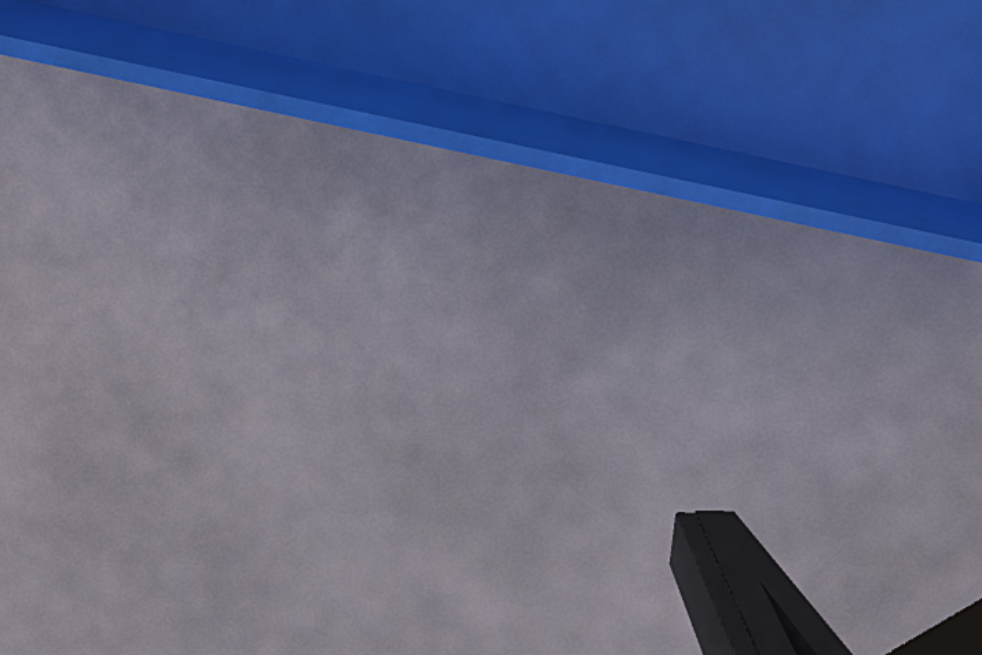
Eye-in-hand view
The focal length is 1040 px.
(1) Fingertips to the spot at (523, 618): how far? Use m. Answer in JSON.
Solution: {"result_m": 0.205}
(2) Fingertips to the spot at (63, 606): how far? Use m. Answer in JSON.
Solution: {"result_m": 0.229}
